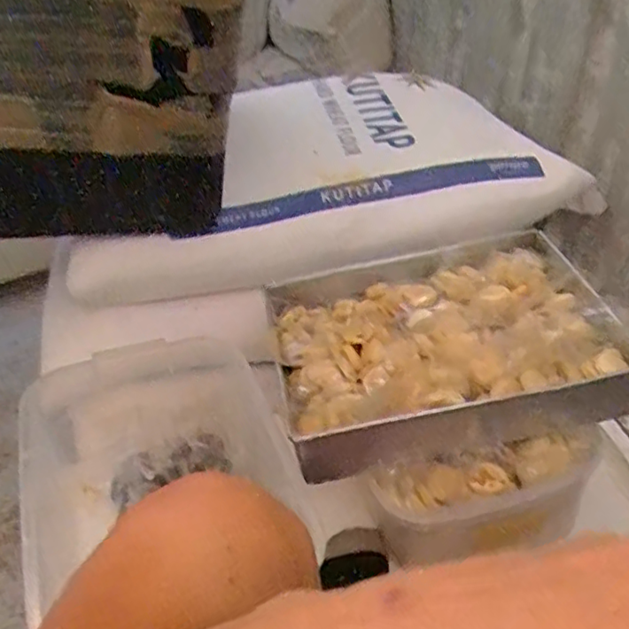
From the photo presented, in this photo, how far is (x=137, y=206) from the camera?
0.733 metres

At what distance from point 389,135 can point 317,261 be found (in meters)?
0.235

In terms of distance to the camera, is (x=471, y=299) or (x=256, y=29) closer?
(x=471, y=299)

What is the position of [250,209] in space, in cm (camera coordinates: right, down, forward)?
(-8.3, -13.5, 76.8)

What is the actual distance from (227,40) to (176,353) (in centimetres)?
35.2

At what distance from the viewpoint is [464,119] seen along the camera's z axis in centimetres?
86.3

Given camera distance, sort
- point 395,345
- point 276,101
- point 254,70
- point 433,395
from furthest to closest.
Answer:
point 254,70 → point 276,101 → point 395,345 → point 433,395

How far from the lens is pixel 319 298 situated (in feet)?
2.246

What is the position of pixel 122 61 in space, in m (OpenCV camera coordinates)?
(-0.156, -0.205, 0.483)

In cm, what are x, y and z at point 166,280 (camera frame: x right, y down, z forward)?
(-18.6, -4.3, 75.3)

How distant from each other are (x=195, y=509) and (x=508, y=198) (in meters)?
0.669

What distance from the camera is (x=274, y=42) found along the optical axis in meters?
1.414

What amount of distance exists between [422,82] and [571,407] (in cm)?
59.4

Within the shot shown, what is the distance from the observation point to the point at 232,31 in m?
0.568

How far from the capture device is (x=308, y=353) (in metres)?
0.598

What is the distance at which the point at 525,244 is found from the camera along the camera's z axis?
0.691 meters

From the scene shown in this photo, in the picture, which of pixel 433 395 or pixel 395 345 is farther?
pixel 395 345

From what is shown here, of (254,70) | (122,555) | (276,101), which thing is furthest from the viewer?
(254,70)

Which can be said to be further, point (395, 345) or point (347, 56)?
point (347, 56)

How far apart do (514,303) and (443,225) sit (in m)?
0.183

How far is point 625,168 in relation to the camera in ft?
2.579

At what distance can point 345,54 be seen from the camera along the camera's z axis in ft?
4.494

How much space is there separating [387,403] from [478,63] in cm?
79.0
